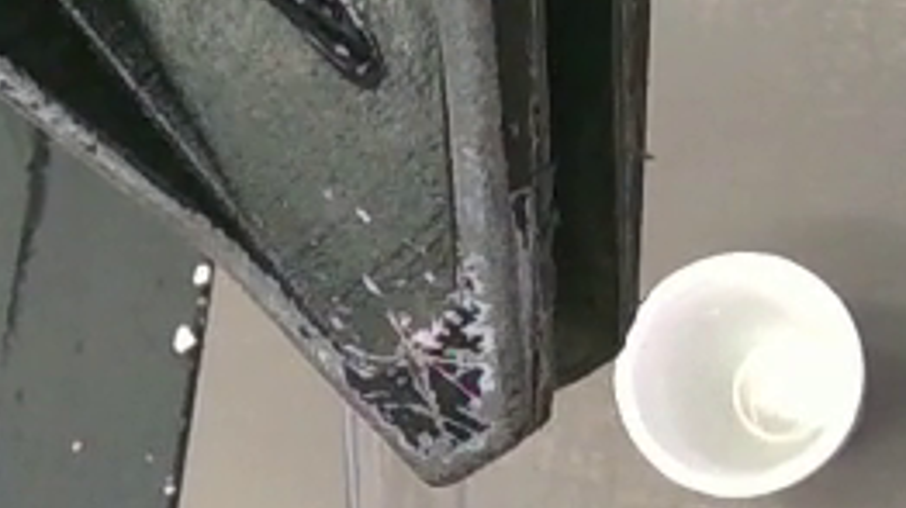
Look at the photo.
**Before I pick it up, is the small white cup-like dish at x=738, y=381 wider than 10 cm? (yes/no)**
No.

